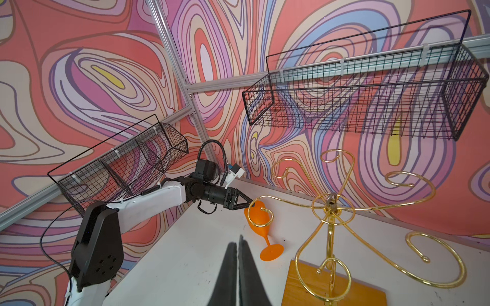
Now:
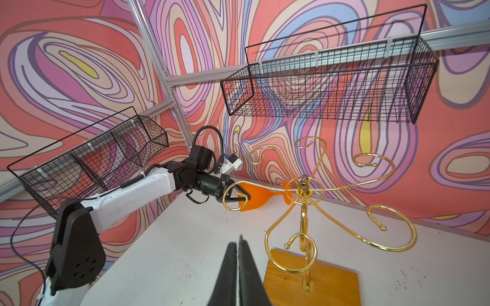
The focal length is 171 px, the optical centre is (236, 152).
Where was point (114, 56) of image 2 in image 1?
[139, 67]
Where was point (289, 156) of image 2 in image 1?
[309, 165]
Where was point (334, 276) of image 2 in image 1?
[360, 294]
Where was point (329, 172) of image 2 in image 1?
[353, 182]
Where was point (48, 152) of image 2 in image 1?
[81, 159]
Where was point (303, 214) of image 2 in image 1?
[330, 232]
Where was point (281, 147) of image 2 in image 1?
[301, 155]
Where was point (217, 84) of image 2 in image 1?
[235, 91]
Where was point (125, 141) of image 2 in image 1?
[147, 147]
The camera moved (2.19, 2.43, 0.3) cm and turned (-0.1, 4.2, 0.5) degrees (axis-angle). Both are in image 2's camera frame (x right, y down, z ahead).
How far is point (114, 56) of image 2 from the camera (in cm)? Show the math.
In image 1: (139, 67)
Lens distortion: small, but non-square pixels can throw off triangulation
Estimated depth ≈ 61.2 cm
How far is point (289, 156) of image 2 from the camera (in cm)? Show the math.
In image 1: (309, 165)
Lens distortion: small
Without the rotation = (309, 165) rotated by (0.1, -4.2, -0.5) degrees = (295, 164)
Parallax in y = 164 − 156 = 8 px, too small to triangulate
Estimated depth ≈ 67.2 cm
